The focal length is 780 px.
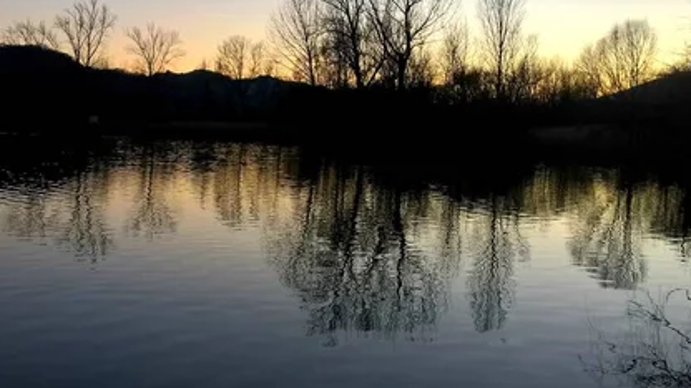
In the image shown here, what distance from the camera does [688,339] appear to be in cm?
1195

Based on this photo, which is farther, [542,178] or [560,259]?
[542,178]

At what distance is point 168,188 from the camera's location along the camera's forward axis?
2960cm

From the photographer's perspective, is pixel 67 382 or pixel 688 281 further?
pixel 688 281

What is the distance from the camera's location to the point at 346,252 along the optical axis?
17.7 metres

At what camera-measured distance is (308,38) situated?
75363 mm

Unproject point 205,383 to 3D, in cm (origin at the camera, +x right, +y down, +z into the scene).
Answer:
(-155, 210, 866)

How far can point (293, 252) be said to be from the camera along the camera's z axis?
686 inches

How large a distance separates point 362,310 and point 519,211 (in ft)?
49.2

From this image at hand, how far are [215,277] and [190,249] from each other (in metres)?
2.98

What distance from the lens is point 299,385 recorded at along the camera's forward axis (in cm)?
888

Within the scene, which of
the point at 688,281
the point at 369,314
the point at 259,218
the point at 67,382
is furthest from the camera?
the point at 259,218

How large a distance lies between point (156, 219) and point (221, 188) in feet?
31.5

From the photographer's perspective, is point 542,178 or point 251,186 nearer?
point 251,186

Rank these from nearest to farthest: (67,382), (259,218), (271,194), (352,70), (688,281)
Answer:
(67,382)
(688,281)
(259,218)
(271,194)
(352,70)

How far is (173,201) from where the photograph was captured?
2561cm

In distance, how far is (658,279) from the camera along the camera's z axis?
16450 millimetres

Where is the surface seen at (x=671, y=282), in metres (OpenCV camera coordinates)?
(6.61, 1.80, 16.16)

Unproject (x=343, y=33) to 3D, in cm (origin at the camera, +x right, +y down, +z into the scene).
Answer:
(-21, -1260, 6145)

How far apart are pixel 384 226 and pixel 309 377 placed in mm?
12643

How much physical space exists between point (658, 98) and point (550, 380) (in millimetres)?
66069

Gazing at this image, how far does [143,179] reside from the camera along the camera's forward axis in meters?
32.6

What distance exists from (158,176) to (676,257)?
2226cm
